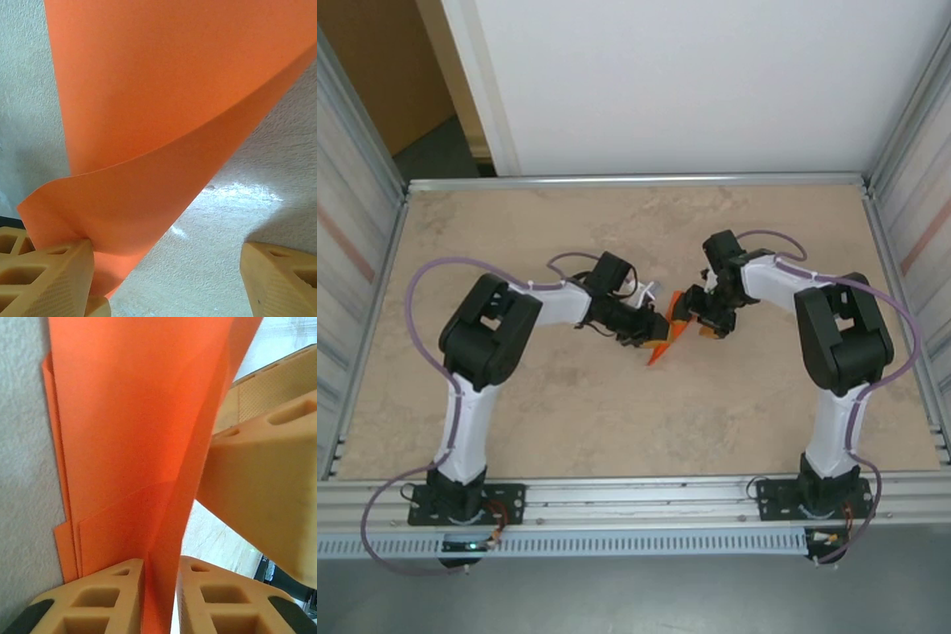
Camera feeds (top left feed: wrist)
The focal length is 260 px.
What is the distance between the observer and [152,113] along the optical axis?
0.263ft

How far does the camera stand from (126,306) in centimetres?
15.0

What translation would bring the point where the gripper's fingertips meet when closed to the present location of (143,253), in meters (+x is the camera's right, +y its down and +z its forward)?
(-0.011, 0.006, 0.015)

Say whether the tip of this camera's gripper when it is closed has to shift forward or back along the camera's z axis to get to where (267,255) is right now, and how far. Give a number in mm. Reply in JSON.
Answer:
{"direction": "back", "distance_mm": 17}

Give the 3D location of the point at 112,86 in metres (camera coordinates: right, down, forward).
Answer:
(-0.014, -0.023, 0.082)

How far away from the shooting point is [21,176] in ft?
0.457

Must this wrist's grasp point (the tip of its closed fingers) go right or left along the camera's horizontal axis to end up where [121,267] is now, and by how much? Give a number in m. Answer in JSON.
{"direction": "left", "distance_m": 0.021}

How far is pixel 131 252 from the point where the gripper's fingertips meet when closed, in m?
0.021

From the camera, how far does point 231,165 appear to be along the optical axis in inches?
3.06

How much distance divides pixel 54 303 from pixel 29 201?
3.6 centimetres

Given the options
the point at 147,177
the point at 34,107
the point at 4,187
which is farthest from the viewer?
the point at 4,187

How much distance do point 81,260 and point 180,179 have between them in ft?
0.135

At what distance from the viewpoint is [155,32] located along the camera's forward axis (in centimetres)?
6.8

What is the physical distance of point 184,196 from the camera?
0.088m

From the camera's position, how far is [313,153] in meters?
0.065

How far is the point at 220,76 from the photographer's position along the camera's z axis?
0.217 feet

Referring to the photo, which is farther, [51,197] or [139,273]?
[139,273]

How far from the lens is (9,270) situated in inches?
2.84

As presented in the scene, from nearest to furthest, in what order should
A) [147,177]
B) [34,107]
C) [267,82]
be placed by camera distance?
1. [267,82]
2. [147,177]
3. [34,107]

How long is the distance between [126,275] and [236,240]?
58 mm

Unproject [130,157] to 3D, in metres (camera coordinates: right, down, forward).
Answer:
(-0.010, 0.000, 0.093)

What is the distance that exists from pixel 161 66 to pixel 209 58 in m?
0.014

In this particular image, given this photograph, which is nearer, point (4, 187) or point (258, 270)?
point (258, 270)

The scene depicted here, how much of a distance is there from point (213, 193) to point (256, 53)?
4.5cm

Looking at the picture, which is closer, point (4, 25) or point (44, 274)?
point (44, 274)

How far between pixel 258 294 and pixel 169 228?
0.038 meters

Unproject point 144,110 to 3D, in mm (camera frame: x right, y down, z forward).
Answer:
(-4, -15, 81)
